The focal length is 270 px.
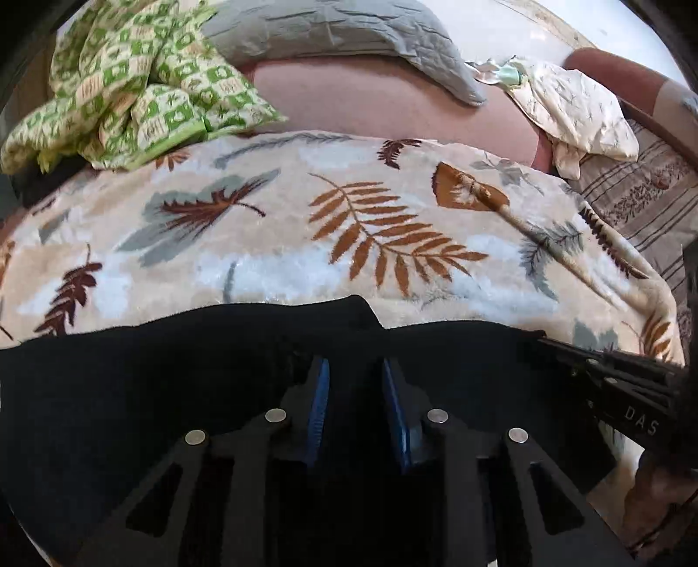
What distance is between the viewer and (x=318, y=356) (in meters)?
0.109

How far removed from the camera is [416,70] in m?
0.359

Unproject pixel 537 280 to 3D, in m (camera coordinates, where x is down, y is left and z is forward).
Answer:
(-0.017, -0.173, 0.209)

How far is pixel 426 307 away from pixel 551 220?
282 millimetres

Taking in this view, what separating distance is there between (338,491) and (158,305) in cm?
14.7

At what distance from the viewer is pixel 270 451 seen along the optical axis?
0.200ft

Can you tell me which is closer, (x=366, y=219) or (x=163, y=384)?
(x=163, y=384)

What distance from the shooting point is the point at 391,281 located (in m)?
0.182

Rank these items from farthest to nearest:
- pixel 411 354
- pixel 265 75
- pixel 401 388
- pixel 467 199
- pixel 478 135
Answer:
pixel 478 135 → pixel 265 75 → pixel 467 199 → pixel 411 354 → pixel 401 388

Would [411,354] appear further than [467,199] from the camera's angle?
No

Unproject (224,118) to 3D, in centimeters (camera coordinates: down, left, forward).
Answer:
(-27.9, 20.0, 31.4)

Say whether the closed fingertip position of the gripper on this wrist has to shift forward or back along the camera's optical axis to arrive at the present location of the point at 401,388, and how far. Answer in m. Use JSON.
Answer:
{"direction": "back", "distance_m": 0.039}

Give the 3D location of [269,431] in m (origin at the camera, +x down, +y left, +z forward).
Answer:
(0.038, 0.024, 0.067)

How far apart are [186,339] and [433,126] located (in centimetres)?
53.3

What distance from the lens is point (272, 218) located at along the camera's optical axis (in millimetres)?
191

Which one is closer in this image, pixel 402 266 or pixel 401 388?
pixel 401 388

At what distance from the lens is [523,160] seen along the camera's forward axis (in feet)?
1.522

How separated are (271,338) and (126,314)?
0.114 meters

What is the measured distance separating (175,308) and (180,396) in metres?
0.063

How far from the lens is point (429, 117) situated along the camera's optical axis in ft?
1.370

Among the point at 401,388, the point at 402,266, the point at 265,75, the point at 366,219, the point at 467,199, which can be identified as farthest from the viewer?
the point at 265,75

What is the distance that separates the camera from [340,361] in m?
0.116

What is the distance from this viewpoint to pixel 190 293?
13.7 centimetres

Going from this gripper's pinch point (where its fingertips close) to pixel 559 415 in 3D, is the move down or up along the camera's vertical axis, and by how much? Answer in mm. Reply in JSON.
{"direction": "down", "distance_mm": 34}

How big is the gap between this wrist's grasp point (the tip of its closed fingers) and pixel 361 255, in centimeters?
9.4

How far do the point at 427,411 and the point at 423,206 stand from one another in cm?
22.1

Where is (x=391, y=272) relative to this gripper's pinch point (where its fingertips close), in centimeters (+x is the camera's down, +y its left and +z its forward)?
(-5.3, -2.7, 5.7)
